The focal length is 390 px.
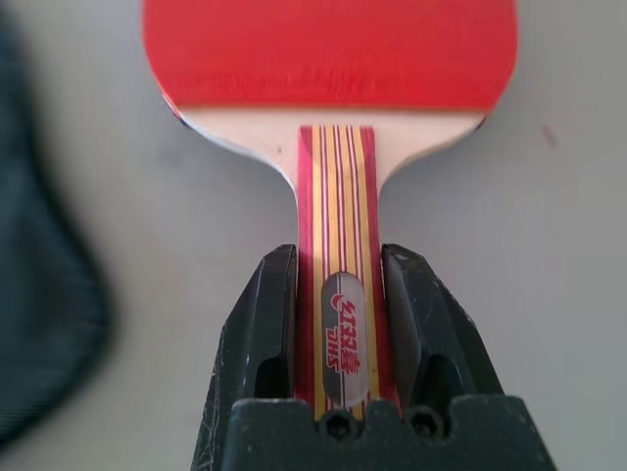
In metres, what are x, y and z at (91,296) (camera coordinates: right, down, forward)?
(-0.094, 0.027, 0.167)

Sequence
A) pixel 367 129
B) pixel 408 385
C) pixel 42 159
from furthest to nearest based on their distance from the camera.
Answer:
pixel 42 159, pixel 367 129, pixel 408 385

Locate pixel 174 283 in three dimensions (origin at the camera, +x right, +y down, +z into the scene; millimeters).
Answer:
(-58, 21, 169)

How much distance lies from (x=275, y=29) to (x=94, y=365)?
151 millimetres

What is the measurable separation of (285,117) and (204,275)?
0.260 feet

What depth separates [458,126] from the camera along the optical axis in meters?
0.131

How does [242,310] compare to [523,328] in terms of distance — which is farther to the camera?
[523,328]

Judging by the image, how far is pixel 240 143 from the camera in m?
0.127

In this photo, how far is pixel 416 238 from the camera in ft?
0.538

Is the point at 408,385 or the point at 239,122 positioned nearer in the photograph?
the point at 408,385

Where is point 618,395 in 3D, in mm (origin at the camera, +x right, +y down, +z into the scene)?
(117, 60, 144)

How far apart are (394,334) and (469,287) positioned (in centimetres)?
7.4

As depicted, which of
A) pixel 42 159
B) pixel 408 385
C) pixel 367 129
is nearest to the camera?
pixel 408 385

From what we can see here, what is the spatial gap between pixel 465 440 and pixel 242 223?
0.132 meters

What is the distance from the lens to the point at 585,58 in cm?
17.7

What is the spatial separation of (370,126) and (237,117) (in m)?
0.045

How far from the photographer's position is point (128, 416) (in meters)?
0.157

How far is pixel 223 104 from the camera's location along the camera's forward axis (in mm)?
128

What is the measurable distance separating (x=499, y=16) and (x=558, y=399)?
0.468 ft

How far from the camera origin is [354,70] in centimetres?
13.1

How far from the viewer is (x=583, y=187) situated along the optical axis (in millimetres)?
163

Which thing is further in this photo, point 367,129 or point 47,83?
point 47,83

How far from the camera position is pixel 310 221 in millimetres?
114
